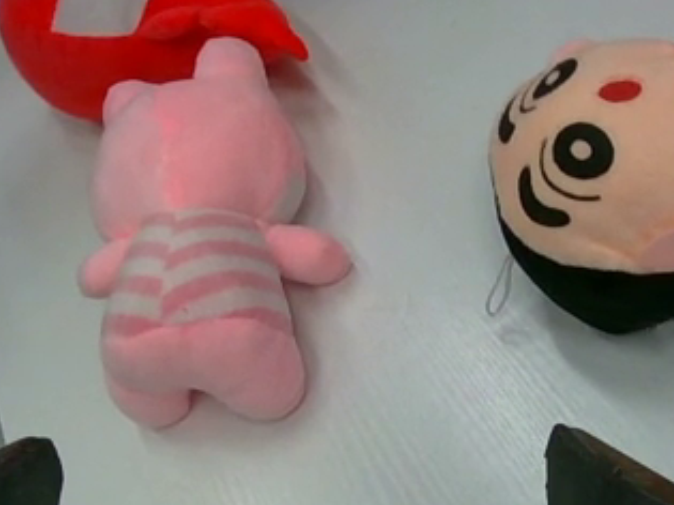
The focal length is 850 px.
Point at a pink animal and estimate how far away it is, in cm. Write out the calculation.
Location: (200, 176)
Edges: (89, 295), (298, 206)
Apparent size = √((298 - 89)² + (295 - 206)²) = 227 px
Real size ≈ 11.4 cm
Depth = focal length · real size / apparent size = 850 · 11.4 / 227 = 42.7 cm
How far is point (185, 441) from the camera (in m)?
0.41
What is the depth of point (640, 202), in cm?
28.2
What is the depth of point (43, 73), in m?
0.50
